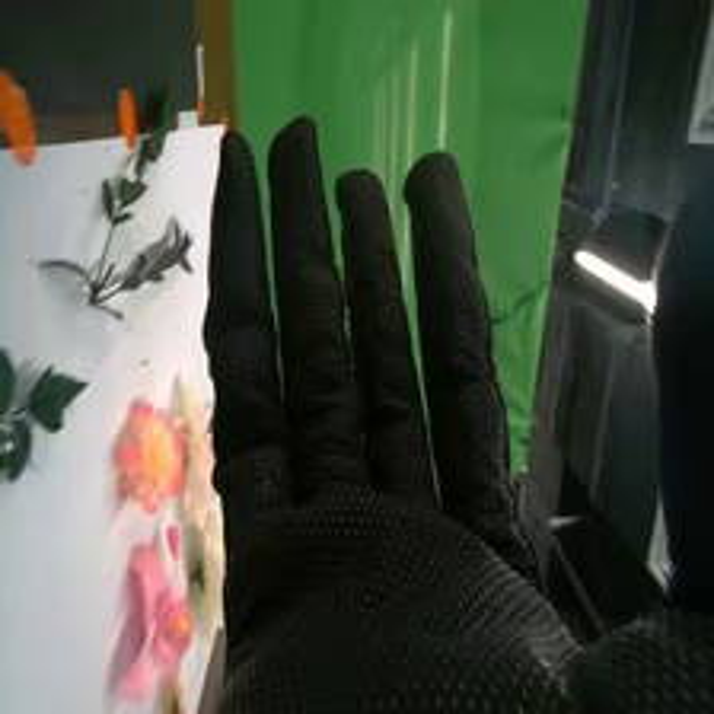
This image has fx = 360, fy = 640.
shallower of pixel x=49, y=553 and pixel x=218, y=87 - pixel x=49, y=553
pixel x=122, y=371 → pixel x=154, y=275 length - 5 centimeters
lens-to-leafy sprig at x=132, y=275 distance - 24 centimeters
